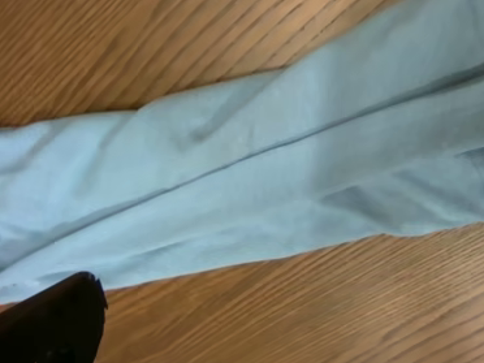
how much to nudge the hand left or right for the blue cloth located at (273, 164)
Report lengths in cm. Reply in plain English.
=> My estimate is 2.0 centimeters to the left.
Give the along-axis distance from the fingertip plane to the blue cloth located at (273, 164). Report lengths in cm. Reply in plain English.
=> Still 18.6 centimeters.
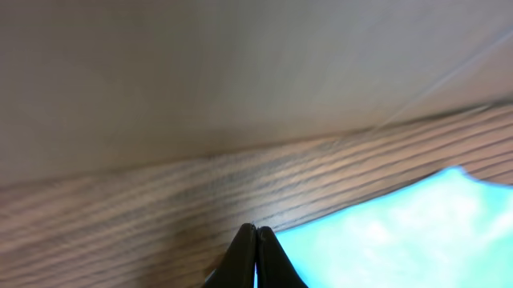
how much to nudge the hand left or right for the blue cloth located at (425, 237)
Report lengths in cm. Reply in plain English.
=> My estimate is 11.2 centimeters to the right.
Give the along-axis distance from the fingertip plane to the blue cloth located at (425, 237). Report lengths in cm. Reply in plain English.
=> Still 5.6 centimeters.
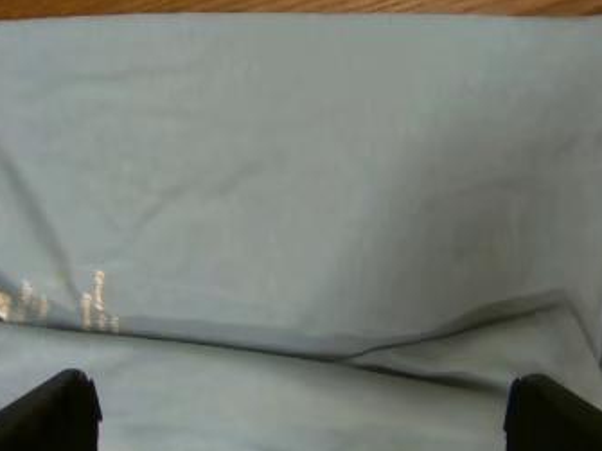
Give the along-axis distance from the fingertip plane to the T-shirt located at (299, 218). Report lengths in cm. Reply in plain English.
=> Still 18.0 centimeters.
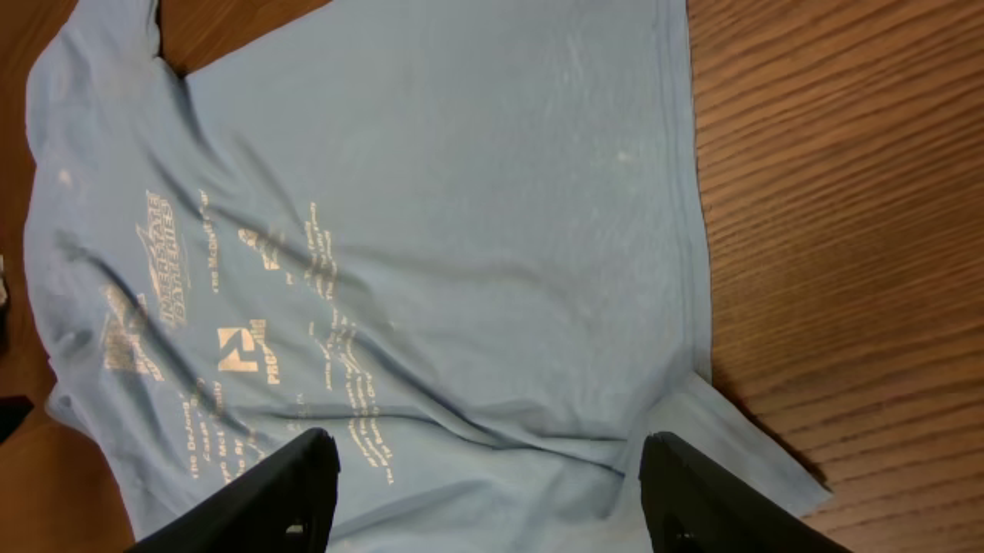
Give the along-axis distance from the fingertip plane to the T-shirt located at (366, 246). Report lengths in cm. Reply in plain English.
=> Still 25.7 centimeters.
